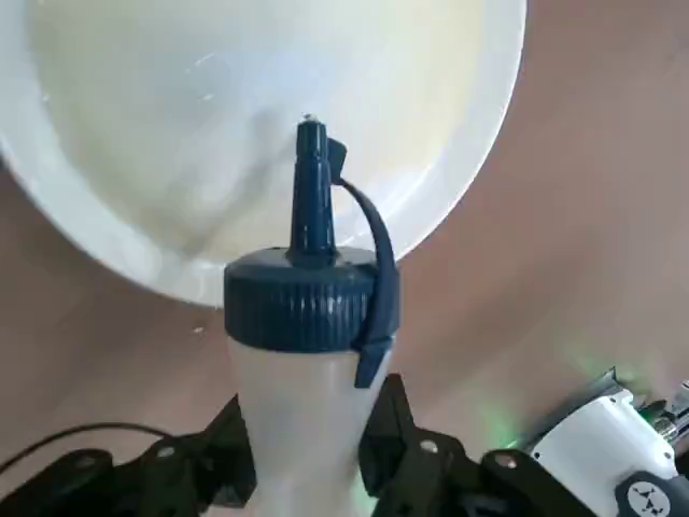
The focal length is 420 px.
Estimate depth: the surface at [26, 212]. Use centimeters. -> 14.8
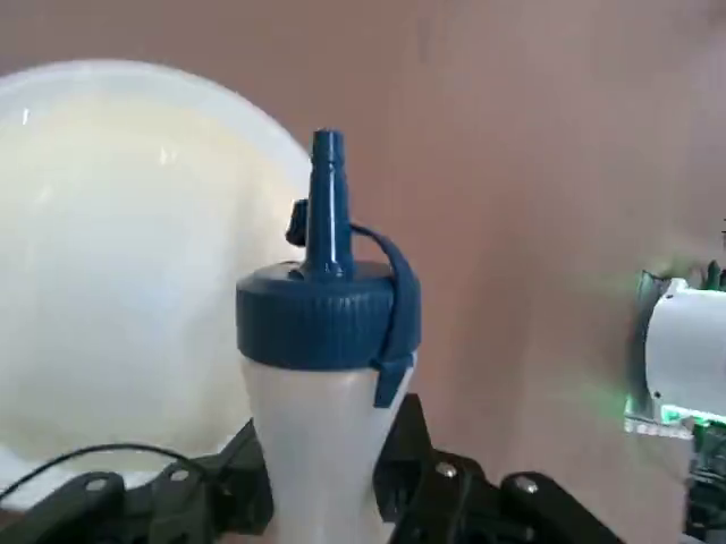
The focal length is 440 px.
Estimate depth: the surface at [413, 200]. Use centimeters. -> 29.8
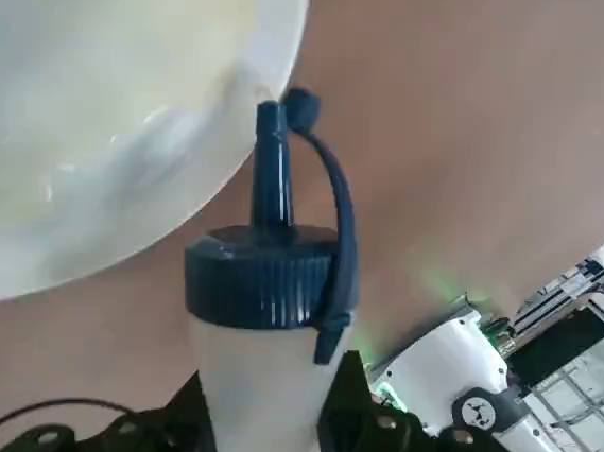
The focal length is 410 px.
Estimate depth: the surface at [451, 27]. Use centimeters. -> 19.1
